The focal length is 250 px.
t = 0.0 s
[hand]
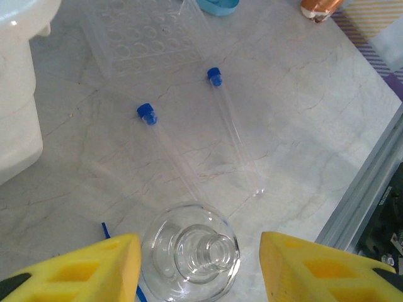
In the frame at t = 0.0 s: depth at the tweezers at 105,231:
20.8cm
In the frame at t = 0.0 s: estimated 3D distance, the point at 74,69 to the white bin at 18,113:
14.2cm
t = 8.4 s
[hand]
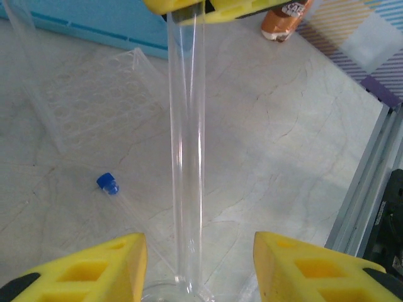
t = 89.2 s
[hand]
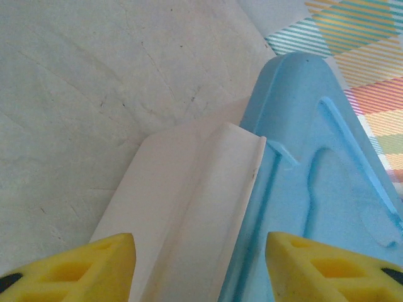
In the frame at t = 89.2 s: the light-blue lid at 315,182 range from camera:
12.8cm
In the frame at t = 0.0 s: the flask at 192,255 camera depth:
21.7cm
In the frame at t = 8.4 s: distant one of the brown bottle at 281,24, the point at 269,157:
The brown bottle at 281,24
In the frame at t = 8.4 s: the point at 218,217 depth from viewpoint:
27.1cm
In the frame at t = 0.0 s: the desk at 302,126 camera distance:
34.6cm
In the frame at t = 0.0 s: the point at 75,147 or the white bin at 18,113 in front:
The white bin at 18,113
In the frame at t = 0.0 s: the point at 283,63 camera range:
37.8cm
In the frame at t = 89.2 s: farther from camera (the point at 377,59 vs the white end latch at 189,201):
The point at 377,59
